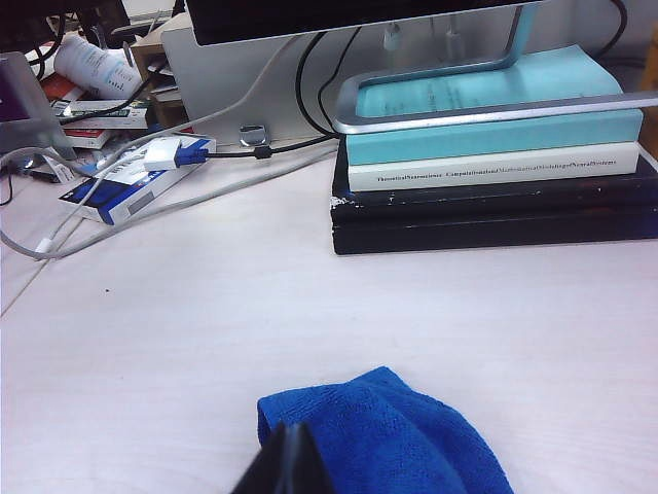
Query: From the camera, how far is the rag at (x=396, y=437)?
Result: 0.237 m
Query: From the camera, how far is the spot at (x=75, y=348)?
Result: 0.401 m
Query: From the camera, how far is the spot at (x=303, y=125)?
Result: 0.666 m
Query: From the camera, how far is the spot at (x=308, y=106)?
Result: 0.645 m
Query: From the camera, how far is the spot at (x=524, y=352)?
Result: 0.336 m
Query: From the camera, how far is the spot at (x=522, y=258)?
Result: 0.413 m
